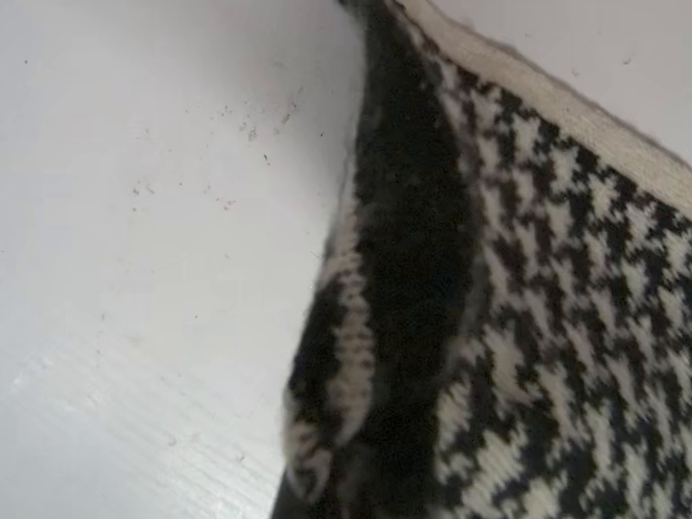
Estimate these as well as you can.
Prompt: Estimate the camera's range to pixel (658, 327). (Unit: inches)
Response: 9.7 inches

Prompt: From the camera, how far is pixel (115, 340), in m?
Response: 0.222 metres

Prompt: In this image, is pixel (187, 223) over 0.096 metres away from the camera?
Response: yes

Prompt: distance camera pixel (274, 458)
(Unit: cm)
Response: 23.6 centimetres

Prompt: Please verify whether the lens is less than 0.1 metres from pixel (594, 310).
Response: no

